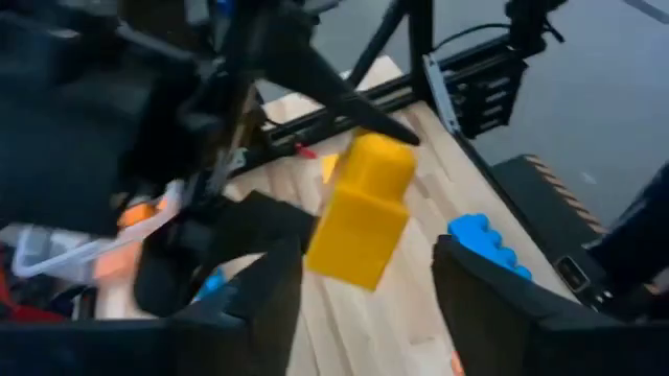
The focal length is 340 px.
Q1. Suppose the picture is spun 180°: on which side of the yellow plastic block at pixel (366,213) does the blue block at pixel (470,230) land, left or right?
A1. left

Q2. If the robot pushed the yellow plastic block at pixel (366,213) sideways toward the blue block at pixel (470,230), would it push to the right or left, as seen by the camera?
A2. right

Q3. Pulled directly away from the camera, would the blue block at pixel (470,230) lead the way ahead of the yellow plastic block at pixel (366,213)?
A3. yes

